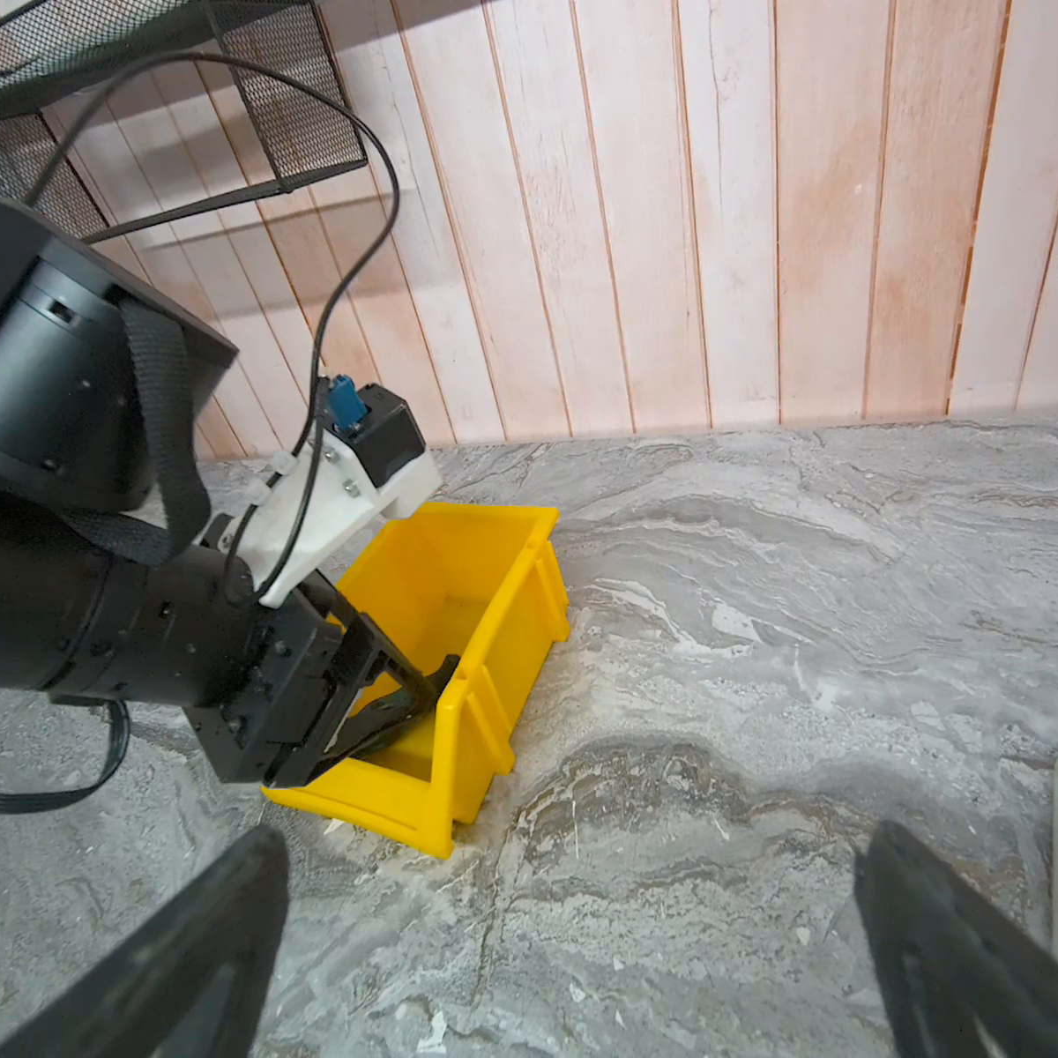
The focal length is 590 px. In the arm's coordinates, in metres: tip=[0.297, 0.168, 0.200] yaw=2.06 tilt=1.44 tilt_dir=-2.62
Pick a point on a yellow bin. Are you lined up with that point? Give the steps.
Yellow bin: at (456, 582)
Where the gripper would land, going straight down: below the image
Gap right in the image ~ -0.121 m
Gap up in the image ~ 0.282 m
Image right, in the arm's axes = (cos(yaw), sin(yaw)) = (cos(2.06), sin(2.06)) = (-0.470, 0.883)
Image up, in the arm's axes = (-sin(yaw), cos(yaw)) = (-0.883, -0.470)
Move = gap right * image right + gap up * image up = -0.121 * (-0.470, 0.883) + 0.282 * (-0.883, -0.470) = (-0.192, -0.239) m
Goal = tip + move = (0.297, 0.168) + (-0.192, -0.239) = (0.105, -0.071) m
Distance to move = sqrt((-0.192)**2 + (-0.239)**2) = 0.307 m
Lined up (within 0.02 m)? 0.307 >= 0.02, so no
